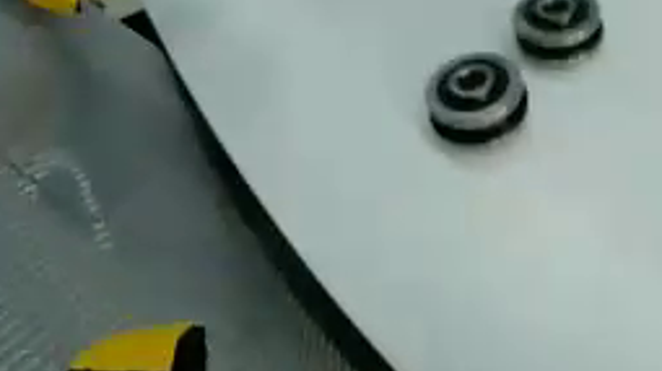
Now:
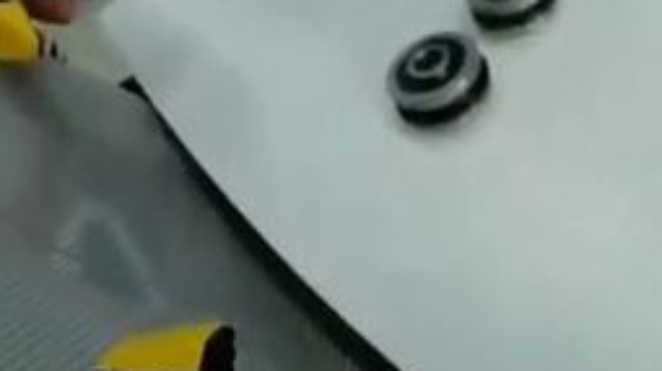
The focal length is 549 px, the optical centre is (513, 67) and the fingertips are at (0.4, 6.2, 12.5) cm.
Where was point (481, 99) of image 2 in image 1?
[517, 127]
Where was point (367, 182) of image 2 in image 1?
[393, 194]
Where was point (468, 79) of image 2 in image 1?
[508, 106]
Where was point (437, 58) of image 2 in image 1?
[480, 79]
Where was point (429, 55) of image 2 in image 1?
[472, 75]
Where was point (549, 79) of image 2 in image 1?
[587, 117]
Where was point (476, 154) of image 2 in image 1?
[507, 183]
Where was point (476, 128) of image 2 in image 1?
[509, 156]
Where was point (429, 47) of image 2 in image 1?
[473, 67]
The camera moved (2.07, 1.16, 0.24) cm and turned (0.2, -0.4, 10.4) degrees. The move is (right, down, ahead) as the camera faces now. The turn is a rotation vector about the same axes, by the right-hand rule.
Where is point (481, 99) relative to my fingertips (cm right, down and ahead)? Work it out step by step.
Match in image 1: (517, 127)
Lens distortion: small
Without the rotation = (517, 127) rotated by (-0.2, 0.4, -10.4) degrees = (532, 127)
Shift in x = 532 - 481 = 51 px
Pixels from centre = 532 - 513 = 19 px
Depth = (focal length · move right - pixels from centre · move ahead) / shift = (549 · 2.07 - 19 · 0.24) / 51 = (1136.43 - 4.56) / 51 = 1131.87 / 51 = 22.2 cm
Right of the camera = (x - centre x) · depth / focal length = (481 - 513) · 22.2 / 549 = -1.3 cm
Down from the camera = (y - centre y) · depth / focal length = (99 - 67) · 22.2 / 549 = 1.3 cm
From the fingertips = (right, down, depth) - fingertips = (-1.3, 1.3, 22.2) - (0.4, 6.2, 12.5) = (-1.7, -4.9, 9.7) cm
Would closing now pinch that exact spot? no
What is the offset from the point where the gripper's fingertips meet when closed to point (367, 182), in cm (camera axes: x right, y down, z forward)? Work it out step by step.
Match in image 1: (393, 194)
Lens distortion: small
Without the rotation = (393, 194) rotated by (-0.2, 0.4, -10.4) degrees = (422, 215)
Shift in x = 422 - 367 = 55 px
Pixels from centre = 422 - 513 = -91 px
Depth = (focal length · move right - pixels from centre · move ahead) / shift = (549 · 2.07 - (-91) · 0.24) / 55 = (1136.43 - (-21.84)) / 55 = 1158.27 / 55 = 21.1 cm
Right of the camera ≈ -5.8 cm
Down from the camera ≈ 4.6 cm
From the fingertips = (right, down, depth) - fingertips = (-5.8, 4.6, 21.1) - (0.4, 6.2, 12.5) = (-6.2, -1.6, 8.6) cm
Would closing now pinch that exact spot? no
